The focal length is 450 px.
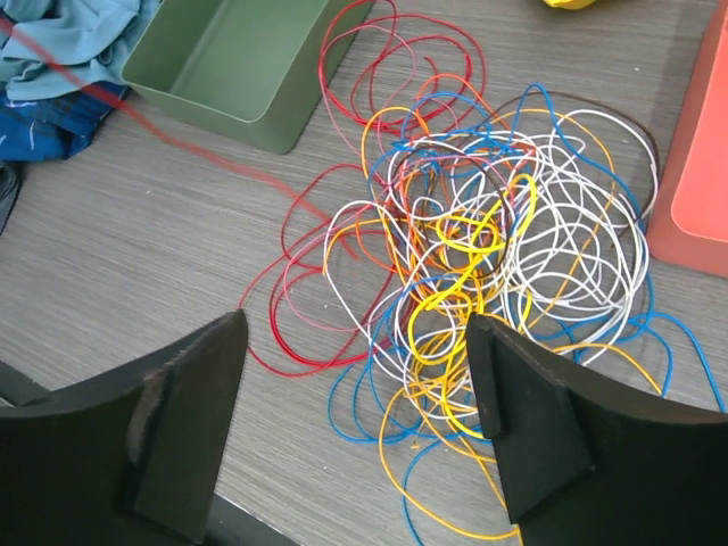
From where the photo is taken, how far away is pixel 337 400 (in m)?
0.347

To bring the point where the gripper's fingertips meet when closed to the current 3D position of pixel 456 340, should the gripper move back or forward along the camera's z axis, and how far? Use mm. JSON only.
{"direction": "forward", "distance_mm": 180}

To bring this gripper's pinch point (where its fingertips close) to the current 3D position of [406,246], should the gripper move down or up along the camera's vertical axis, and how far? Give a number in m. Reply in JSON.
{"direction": "up", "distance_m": 0.039}

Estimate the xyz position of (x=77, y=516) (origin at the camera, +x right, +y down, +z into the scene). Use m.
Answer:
(-0.044, 0.038, 0.068)

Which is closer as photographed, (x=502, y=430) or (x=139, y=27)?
(x=502, y=430)

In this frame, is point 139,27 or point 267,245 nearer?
point 267,245

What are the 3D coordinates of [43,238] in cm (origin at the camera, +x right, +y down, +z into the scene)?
(-35.3, -3.7, 48.2)

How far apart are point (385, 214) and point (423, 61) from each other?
0.154m

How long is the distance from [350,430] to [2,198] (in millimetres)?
475

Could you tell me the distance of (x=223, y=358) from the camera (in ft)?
0.411

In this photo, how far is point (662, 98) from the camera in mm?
337

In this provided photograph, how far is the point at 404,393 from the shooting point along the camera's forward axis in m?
0.332

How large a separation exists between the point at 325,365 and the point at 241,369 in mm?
215

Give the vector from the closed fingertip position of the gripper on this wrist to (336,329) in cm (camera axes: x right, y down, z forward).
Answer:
(-2.1, 2.8, 21.2)

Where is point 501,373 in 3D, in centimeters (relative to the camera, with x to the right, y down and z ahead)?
(3.7, 2.8, 12.3)

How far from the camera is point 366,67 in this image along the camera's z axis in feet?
1.375

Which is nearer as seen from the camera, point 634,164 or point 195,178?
point 634,164

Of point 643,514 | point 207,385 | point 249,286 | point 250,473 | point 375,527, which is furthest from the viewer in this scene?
point 249,286

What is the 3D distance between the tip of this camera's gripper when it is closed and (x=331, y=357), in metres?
0.215

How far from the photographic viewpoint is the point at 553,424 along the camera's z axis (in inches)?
3.45

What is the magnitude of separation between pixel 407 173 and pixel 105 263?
1.041 feet

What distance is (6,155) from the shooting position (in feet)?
1.572

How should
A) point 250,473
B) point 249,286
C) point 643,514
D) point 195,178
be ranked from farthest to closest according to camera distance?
point 195,178 > point 249,286 > point 250,473 > point 643,514

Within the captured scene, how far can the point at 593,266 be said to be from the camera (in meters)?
0.319

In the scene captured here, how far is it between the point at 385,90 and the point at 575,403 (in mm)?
381

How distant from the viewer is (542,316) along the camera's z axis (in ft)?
1.049

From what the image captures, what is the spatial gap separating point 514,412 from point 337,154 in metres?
0.333
